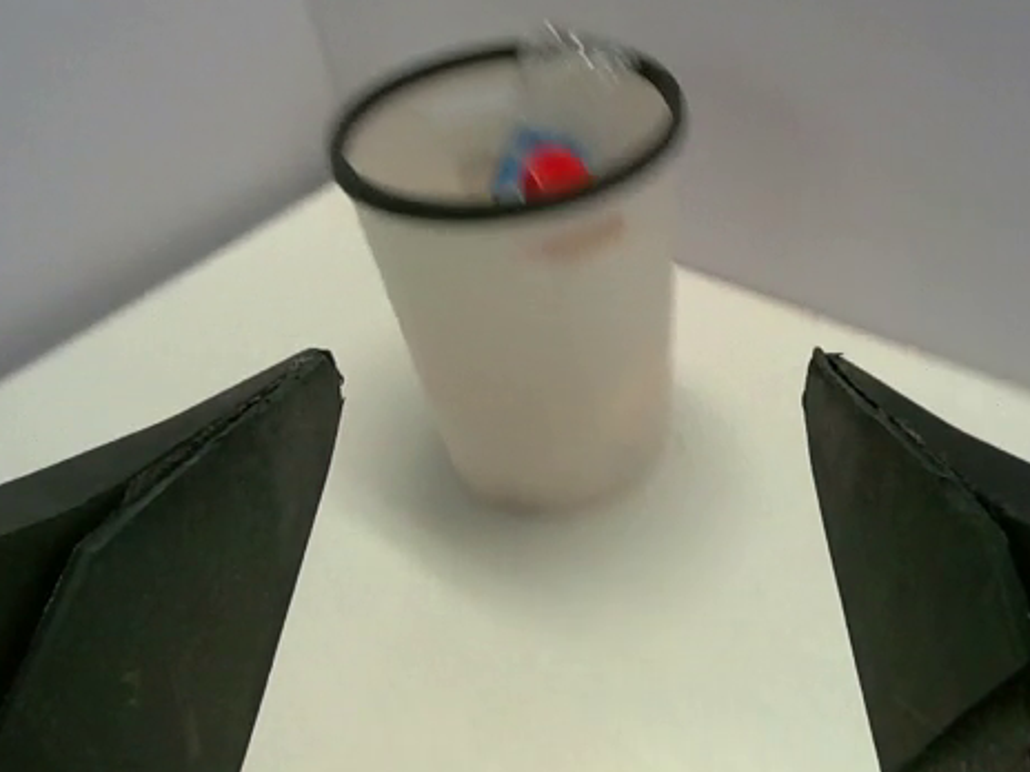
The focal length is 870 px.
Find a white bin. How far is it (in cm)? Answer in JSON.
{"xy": [529, 309], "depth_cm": 45.1}
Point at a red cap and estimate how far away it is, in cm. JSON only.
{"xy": [551, 178], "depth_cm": 42.5}
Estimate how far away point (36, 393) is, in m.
0.696
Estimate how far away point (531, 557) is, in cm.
53.3
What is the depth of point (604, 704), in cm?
45.6
